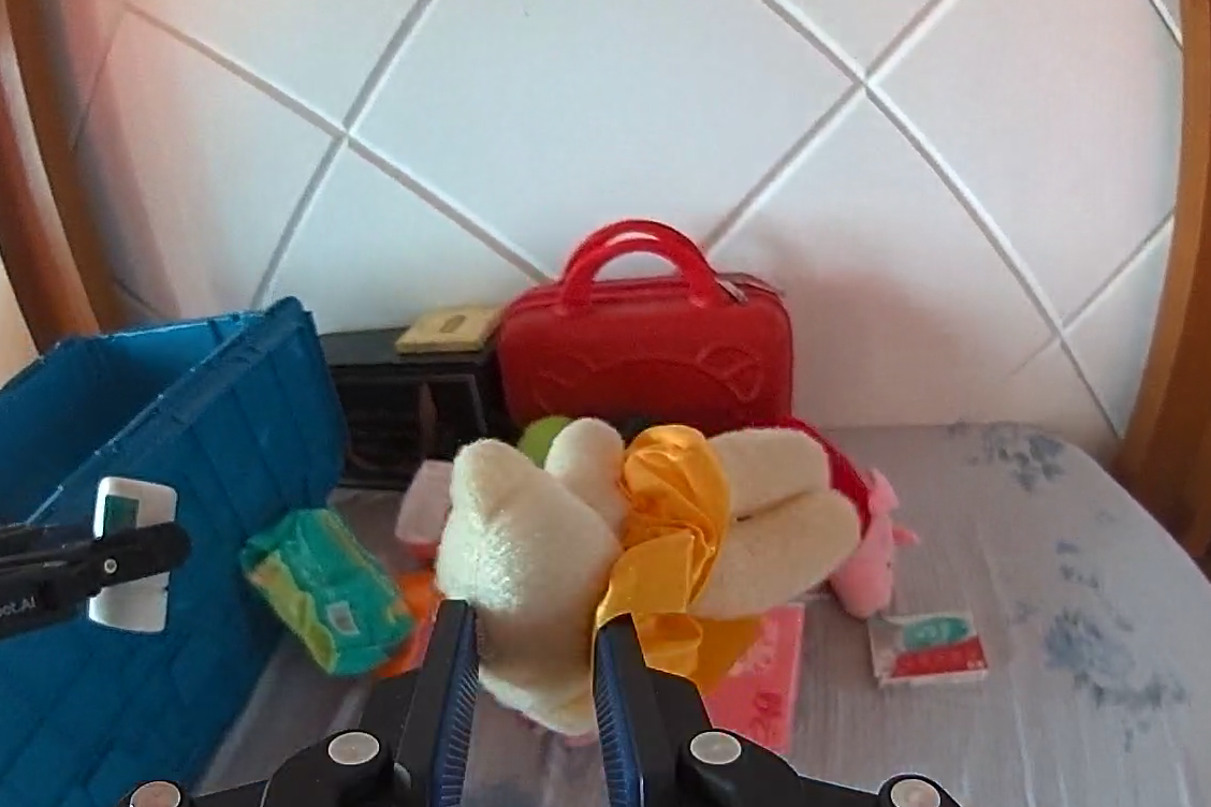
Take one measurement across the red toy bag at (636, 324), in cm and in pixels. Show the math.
True span ≈ 28.5 cm
Edge pixels: (502, 318), (790, 331)
Apparent span = √((790 − 502)² + (331 − 318)²) = 288 px
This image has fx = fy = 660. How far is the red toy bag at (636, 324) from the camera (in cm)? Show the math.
Distance from the camera = focal length × true span ÷ apparent span = 660 × 28.5 ÷ 288 = 65.3 cm
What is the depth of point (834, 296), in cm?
71.6
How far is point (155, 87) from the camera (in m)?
0.69
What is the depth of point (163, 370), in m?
0.70
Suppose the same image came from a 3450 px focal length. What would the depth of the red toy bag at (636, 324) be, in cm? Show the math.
Distance from the camera = focal length × true span ÷ apparent span = 3450 × 28.5 ÷ 288 = 341.4 cm
